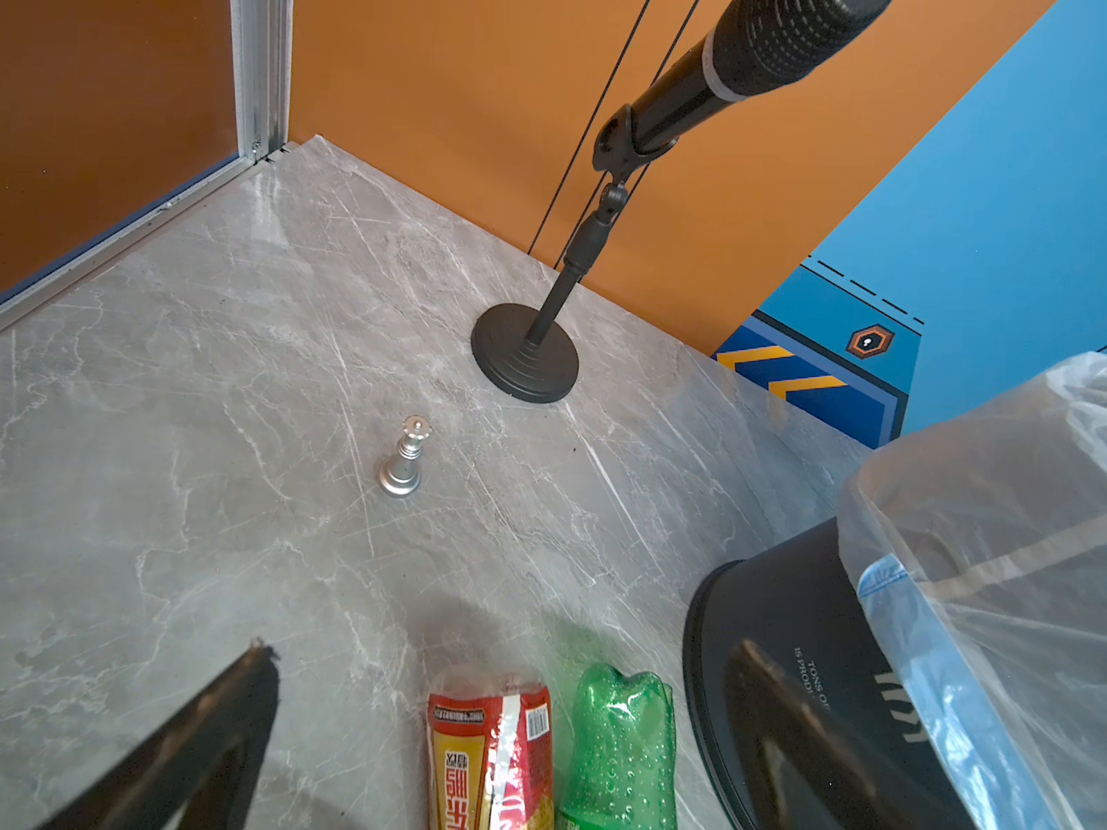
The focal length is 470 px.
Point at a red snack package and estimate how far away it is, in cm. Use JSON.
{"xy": [489, 707], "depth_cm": 22.2}
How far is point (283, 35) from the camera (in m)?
0.49
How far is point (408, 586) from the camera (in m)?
0.31
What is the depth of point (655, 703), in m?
0.26
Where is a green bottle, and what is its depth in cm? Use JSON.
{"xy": [623, 765], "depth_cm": 24.4}
